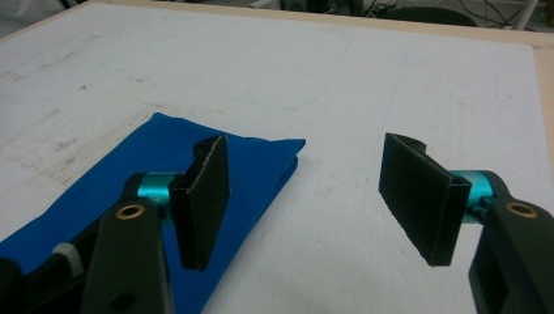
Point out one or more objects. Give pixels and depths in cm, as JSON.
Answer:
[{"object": "cloth", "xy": [258, 162], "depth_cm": 22.6}]

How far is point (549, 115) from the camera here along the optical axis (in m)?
0.242

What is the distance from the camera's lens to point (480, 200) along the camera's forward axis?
0.249ft

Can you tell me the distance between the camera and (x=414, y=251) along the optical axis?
0.580ft

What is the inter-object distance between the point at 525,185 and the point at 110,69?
1.548ft

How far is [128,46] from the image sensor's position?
0.440 meters

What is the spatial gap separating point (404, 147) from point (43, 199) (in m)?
0.286

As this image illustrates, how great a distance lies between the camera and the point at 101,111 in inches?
12.72

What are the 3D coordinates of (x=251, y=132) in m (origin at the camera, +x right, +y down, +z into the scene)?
(-0.024, -0.022, 0.269)

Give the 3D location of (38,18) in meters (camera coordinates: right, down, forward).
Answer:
(-1.303, -0.753, 1.547)

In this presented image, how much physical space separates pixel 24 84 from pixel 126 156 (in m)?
0.268

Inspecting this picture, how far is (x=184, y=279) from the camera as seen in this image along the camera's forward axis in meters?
0.175

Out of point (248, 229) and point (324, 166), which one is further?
point (324, 166)

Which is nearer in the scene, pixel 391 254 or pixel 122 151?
pixel 391 254

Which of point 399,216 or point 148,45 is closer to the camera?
point 399,216

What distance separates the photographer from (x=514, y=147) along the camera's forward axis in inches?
8.80

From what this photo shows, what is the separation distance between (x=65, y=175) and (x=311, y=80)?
261mm

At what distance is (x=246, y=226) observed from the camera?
0.638 feet
